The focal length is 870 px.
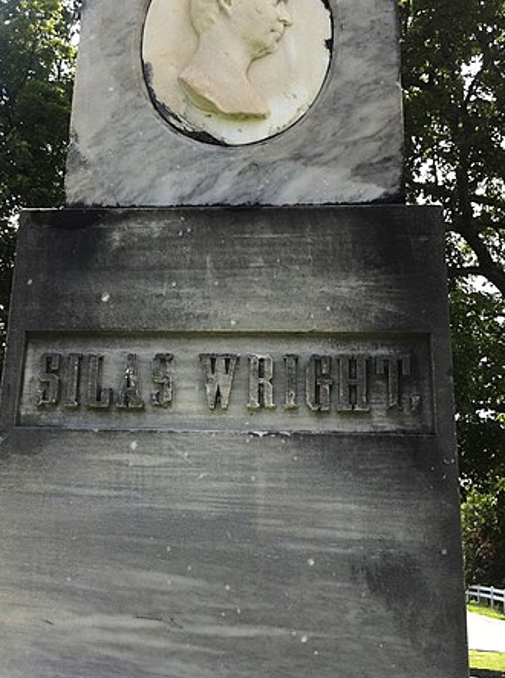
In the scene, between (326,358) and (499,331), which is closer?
(326,358)

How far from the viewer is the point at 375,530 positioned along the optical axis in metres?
2.84

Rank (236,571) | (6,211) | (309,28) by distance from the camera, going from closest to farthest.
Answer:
(236,571) → (309,28) → (6,211)

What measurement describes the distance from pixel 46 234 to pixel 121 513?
1.09 meters

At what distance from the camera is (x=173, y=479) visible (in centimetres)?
294

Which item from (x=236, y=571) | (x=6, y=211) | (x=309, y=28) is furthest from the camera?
(x=6, y=211)

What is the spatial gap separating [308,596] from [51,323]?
1.32 metres

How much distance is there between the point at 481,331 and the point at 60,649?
440 inches

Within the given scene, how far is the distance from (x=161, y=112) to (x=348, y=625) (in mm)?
2058

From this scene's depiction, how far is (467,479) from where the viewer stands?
1362 cm

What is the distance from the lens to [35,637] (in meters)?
2.85

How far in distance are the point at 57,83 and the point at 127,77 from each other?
10.7m

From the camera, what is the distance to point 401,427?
2974 mm

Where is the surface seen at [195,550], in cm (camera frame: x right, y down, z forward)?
(-19, 69, 287)

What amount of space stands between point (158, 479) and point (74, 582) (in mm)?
433

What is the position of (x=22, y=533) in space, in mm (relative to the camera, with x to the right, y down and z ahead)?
(-779, 657, 2938)

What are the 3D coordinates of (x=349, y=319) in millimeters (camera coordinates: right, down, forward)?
(343, -71, 3075)

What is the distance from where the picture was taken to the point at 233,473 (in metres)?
2.92

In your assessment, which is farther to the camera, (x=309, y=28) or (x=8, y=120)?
(x=8, y=120)

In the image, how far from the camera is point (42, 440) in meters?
3.02

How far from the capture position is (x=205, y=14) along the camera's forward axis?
138 inches

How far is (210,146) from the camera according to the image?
3.43 metres

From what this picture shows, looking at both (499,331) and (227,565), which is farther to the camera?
(499,331)
